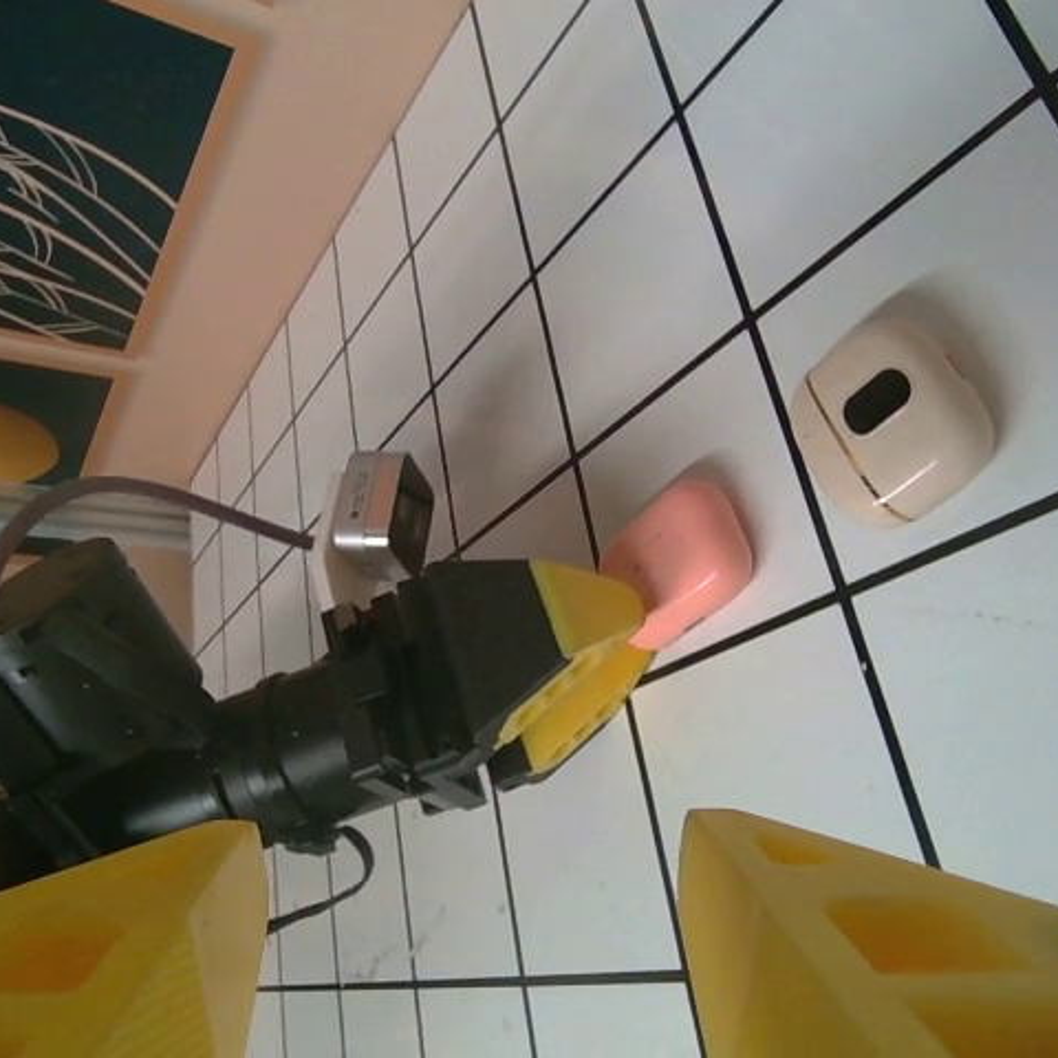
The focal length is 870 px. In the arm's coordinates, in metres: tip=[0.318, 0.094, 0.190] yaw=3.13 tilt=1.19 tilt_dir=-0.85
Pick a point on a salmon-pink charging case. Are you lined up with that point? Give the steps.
Salmon-pink charging case: at (682, 552)
Spot straight below the gripper: right of the picture
Offset right in the picture ≈ -0.111 m
Offset up in the picture ≈ 0.084 m
Picture right, in the arm's axes = (cos(yaw), sin(yaw)) = (cos(3.13), sin(3.13)) = (-1.000, 0.012)
Picture up, in the arm's axes = (-sin(yaw), cos(yaw)) = (-0.012, -1.000)
Move = offset right × picture right + offset up × picture up = -0.111 × (-1.000, 0.012) + 0.084 × (-0.012, -1.000) = (0.110, -0.085) m
New position = tip + move = (0.318, 0.094) + (0.110, -0.085) = (0.428, 0.009) m
Distance to move = √(0.110² + (-0.085)²) = 0.139 m
Lined up (within 0.02 m)? 0.139 ≥ 0.02, so no
